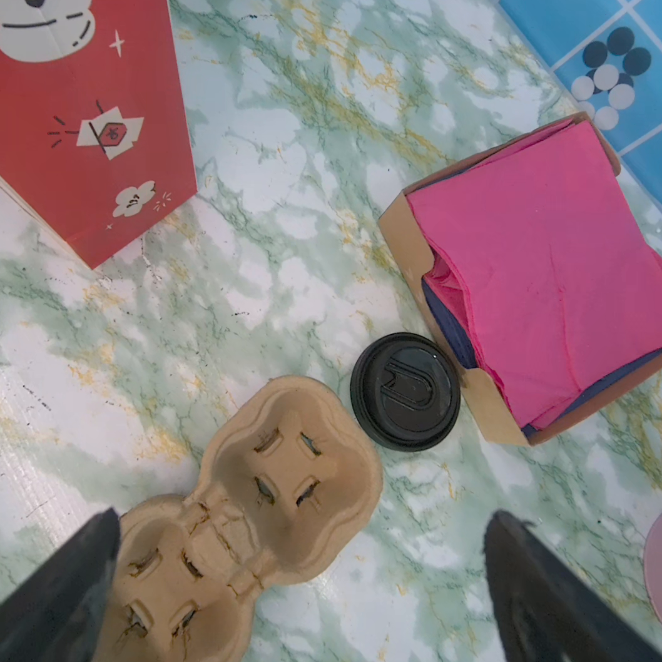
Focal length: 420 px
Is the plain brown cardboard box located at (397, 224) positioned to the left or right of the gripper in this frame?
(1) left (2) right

2

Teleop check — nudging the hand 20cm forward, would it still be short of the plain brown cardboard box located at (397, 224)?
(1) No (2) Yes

2

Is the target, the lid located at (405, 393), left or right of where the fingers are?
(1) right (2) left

1

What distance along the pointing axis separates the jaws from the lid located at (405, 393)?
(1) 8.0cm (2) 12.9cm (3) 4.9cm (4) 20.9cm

4

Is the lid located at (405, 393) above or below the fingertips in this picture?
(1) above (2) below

1

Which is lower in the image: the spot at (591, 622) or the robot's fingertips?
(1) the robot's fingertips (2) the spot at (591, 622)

2

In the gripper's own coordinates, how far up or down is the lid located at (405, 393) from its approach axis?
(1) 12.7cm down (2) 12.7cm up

1

